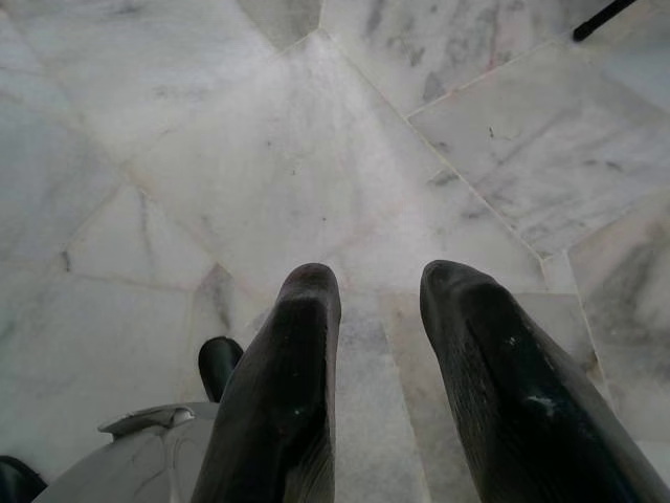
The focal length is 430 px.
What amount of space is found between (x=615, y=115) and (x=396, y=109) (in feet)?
1.33

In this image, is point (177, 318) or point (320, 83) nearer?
point (177, 318)

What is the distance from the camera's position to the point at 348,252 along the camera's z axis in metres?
0.68

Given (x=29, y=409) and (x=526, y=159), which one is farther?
(x=526, y=159)

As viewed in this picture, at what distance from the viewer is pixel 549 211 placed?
2.351 ft

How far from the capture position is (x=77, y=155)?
2.211ft

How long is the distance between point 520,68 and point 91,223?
2.534 ft

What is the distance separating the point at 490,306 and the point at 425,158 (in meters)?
0.68

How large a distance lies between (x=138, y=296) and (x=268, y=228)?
223 millimetres

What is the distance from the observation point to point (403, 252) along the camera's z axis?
2.259 ft

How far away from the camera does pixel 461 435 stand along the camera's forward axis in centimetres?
8.3

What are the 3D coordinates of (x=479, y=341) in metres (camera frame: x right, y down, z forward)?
(0.022, 0.015, 0.066)

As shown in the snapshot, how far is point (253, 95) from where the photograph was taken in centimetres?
70.8

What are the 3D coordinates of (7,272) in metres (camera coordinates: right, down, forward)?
(-0.502, 0.039, 0.642)

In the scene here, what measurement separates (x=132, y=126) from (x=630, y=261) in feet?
2.82

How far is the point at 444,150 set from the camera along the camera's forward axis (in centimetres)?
71.9

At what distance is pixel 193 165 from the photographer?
0.68 metres

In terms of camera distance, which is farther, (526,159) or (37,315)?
(526,159)

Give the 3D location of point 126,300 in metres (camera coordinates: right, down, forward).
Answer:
(-0.323, 0.081, 0.646)

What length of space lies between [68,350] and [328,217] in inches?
17.40

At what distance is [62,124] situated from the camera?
2.228ft
